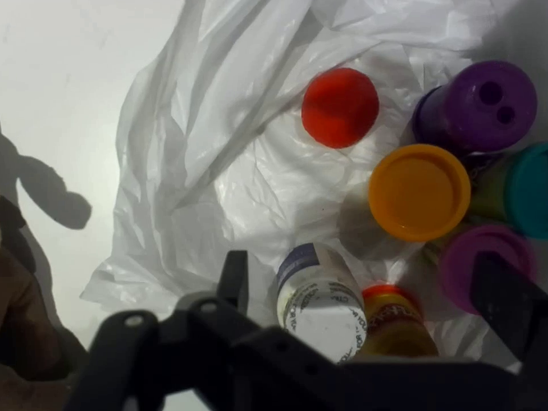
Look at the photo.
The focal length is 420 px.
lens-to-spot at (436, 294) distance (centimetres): 28
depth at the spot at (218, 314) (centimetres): 11
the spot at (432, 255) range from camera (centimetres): 25
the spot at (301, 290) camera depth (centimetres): 20
